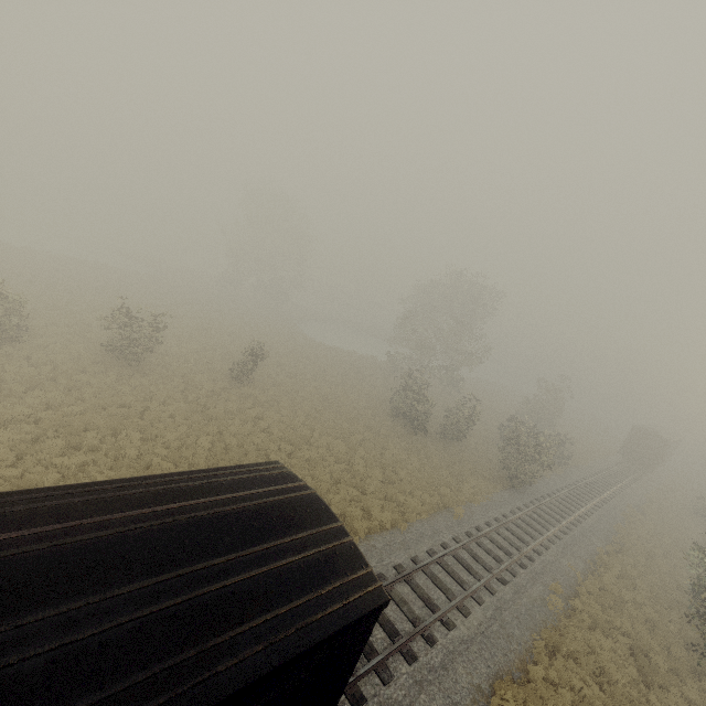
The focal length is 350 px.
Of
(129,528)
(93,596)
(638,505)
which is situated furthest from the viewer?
(638,505)

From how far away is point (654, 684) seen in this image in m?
12.6

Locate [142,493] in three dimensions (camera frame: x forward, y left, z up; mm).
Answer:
(5258, 3130, -2095)

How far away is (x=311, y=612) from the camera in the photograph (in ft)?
14.7

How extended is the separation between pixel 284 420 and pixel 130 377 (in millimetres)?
8717

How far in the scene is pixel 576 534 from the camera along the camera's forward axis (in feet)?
66.3

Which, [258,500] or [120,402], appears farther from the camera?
[120,402]

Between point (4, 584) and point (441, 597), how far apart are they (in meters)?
12.4

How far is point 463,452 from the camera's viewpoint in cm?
2659

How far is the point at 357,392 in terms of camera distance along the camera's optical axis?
3145 centimetres

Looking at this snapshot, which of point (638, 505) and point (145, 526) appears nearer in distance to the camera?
point (145, 526)

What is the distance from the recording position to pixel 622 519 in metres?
25.6

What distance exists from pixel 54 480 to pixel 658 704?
2097 cm

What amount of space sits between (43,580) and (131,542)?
859 millimetres

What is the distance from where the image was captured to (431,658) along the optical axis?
32.3 ft

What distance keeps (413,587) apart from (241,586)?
9743 mm

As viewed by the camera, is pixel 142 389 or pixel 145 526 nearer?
pixel 145 526

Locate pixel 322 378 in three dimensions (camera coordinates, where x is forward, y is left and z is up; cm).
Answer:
(3114, 268, -229)

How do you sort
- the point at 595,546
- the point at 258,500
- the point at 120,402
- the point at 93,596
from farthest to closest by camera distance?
the point at 595,546 → the point at 120,402 → the point at 258,500 → the point at 93,596

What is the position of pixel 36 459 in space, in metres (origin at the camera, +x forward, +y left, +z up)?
(12.09, 10.82, -3.64)
